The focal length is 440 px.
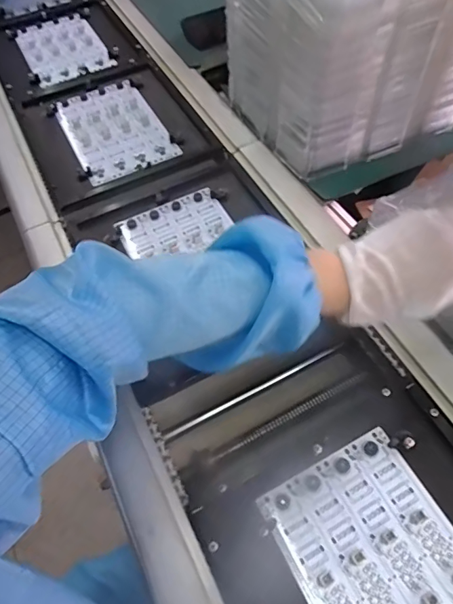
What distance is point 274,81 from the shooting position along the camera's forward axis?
0.54 m

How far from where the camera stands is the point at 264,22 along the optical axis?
1.648 ft

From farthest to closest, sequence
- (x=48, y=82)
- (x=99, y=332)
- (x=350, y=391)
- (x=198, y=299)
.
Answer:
(x=48, y=82), (x=350, y=391), (x=198, y=299), (x=99, y=332)

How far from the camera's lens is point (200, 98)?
67.7 cm

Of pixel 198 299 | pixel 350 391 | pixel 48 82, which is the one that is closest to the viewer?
pixel 198 299

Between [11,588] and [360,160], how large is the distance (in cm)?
57.1

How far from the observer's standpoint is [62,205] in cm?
57.0

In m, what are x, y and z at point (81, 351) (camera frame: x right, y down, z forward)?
(-0.089, 0.030, 0.269)

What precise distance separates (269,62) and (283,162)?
0.12m

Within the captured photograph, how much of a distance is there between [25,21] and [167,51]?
0.32 meters

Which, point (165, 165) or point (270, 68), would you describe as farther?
point (165, 165)

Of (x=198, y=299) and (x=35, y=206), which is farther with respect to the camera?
(x=35, y=206)

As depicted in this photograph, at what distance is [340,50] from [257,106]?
18.9 cm

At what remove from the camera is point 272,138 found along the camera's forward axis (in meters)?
0.60

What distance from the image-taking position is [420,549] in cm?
34.4

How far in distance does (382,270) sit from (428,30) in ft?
1.08

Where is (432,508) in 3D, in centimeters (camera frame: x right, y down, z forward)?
(17.2, 17.1, 35.9)

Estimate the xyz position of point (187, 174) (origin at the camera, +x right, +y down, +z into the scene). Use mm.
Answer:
(-53, -173, 595)

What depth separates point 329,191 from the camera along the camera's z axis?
595mm

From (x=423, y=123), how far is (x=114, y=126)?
0.44 meters

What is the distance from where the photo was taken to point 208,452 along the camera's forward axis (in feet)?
1.52

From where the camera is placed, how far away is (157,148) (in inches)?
24.71

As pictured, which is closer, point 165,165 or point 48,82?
point 165,165
